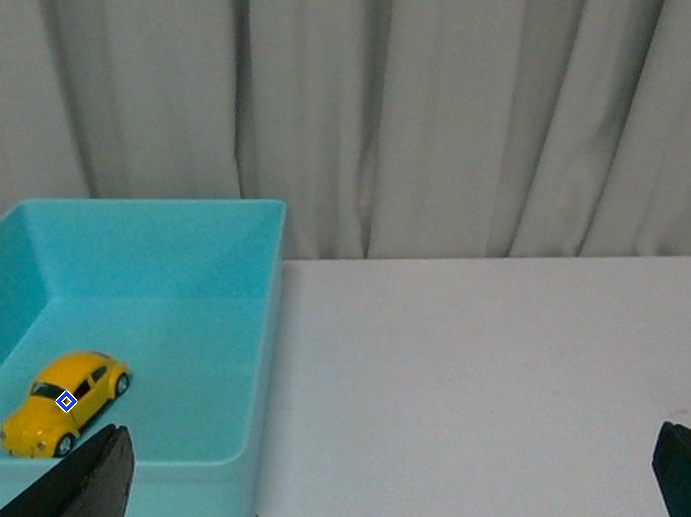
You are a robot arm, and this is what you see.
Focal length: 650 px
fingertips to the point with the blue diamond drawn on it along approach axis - 9.9 inches
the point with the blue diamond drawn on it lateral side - left
